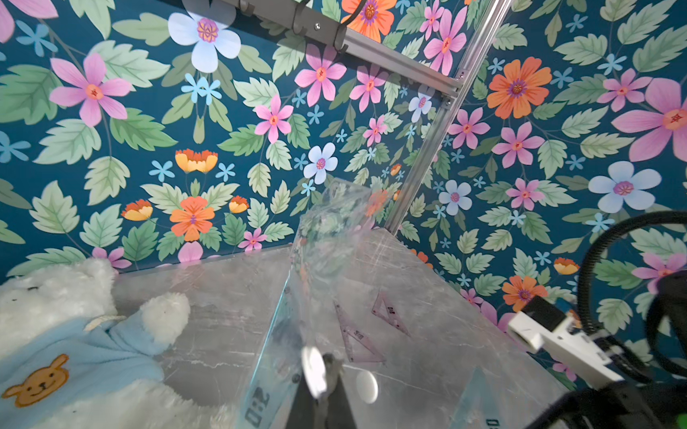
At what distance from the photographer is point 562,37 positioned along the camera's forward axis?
58.4cm

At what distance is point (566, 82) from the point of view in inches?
23.11

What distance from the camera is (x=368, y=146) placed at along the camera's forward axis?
638 millimetres

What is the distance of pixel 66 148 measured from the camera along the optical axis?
0.301 m

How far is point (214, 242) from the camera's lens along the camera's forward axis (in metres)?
0.498

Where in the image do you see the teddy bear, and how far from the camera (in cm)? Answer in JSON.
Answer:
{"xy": [56, 348], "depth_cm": 21.3}

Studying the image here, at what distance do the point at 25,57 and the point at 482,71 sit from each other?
2.681 feet

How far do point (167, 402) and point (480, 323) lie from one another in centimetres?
62.4

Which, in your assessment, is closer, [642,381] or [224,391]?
[642,381]

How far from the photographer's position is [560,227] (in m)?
0.616

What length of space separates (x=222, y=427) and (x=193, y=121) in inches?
13.92

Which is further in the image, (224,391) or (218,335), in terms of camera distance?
(218,335)

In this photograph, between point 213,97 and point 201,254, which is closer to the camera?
point 213,97

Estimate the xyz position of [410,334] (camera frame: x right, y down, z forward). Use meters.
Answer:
(0.126, 0.216, 0.527)

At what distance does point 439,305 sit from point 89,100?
2.287 feet

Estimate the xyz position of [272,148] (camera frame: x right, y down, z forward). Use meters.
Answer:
(-0.130, -0.112, 0.481)

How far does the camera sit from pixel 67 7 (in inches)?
9.87

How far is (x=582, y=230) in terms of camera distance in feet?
1.942
